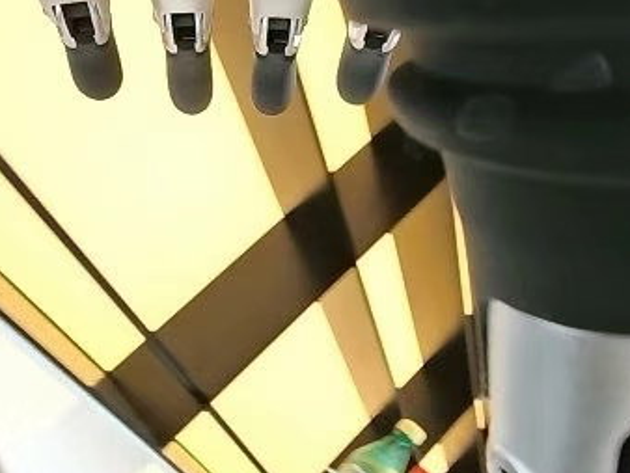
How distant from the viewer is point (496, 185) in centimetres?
7.0

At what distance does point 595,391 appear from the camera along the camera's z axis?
0.265ft

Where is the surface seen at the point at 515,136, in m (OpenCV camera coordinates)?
(0.020, -0.010, 0.065)

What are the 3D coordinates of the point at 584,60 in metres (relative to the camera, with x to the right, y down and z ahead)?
(0.025, -0.017, 0.060)

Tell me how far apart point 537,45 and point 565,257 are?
0.081ft

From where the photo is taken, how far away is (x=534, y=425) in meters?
0.089

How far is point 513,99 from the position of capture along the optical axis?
0.210 feet

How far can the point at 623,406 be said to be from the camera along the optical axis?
0.081 meters

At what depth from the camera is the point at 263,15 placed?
157 millimetres

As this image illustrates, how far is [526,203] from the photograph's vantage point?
7.0cm

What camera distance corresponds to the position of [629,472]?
0.088 m

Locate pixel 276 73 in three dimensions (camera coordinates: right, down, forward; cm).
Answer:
(-1.2, -5.1, 18.2)

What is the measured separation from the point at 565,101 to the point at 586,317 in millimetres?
28

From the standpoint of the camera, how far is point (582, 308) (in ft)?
0.246
